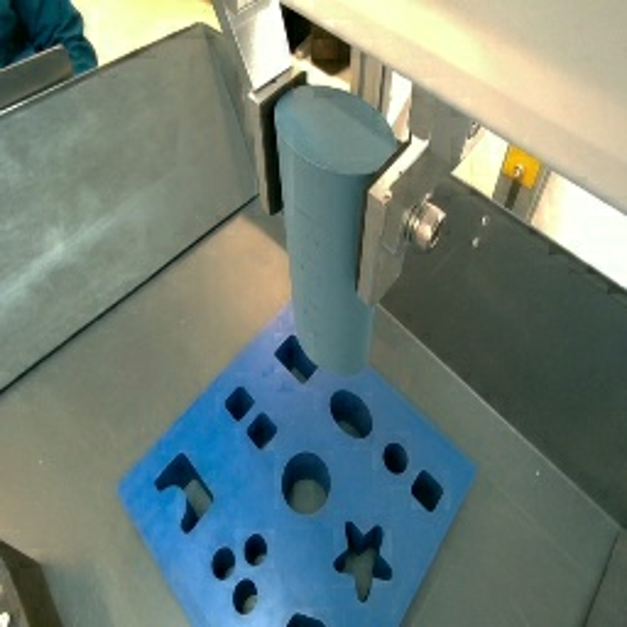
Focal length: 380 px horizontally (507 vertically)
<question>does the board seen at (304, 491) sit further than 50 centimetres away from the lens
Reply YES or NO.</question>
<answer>NO.</answer>
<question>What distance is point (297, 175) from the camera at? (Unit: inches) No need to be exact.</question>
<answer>5 inches.</answer>
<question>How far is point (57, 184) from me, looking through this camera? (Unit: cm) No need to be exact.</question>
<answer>48 centimetres.</answer>
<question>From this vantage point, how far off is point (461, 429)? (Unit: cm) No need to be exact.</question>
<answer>41 centimetres.</answer>
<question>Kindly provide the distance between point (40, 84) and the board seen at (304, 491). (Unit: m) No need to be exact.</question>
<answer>0.50 metres.</answer>
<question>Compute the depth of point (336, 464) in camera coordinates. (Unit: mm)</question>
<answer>342 millimetres.</answer>
